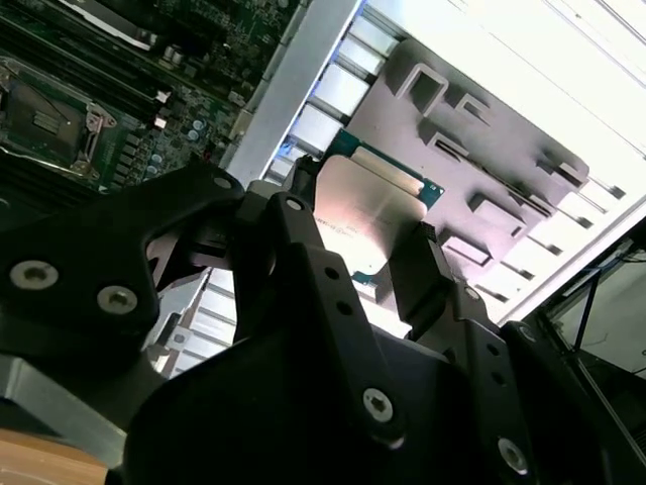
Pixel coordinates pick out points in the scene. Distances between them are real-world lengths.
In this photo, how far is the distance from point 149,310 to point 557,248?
45.4 cm

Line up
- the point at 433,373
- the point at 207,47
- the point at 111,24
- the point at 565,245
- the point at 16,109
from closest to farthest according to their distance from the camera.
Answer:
the point at 433,373, the point at 111,24, the point at 207,47, the point at 16,109, the point at 565,245

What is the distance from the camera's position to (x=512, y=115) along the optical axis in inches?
13.40

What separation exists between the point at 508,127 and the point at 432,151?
0.067m

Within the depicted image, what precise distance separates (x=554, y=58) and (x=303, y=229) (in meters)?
0.321

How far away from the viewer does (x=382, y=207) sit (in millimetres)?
149

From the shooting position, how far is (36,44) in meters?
0.298

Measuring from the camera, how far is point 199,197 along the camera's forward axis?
0.100 meters

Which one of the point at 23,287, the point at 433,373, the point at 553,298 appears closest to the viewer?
the point at 23,287

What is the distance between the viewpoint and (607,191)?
385 millimetres

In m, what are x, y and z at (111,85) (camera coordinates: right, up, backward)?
(-0.167, 0.123, -0.314)

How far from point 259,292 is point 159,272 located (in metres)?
0.026

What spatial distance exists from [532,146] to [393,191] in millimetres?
272

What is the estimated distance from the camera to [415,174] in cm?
15.6

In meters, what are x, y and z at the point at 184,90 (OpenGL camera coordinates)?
(-0.110, 0.120, -0.318)

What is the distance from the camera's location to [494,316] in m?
0.477

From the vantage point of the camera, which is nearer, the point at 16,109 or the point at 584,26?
the point at 584,26

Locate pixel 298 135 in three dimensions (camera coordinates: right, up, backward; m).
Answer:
(-0.021, 0.094, -0.356)

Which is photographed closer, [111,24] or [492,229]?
[111,24]

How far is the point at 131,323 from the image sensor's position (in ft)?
0.208

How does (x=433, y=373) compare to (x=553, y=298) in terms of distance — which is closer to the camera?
(x=433, y=373)

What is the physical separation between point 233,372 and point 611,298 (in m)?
1.675

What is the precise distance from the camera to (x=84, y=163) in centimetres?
34.7
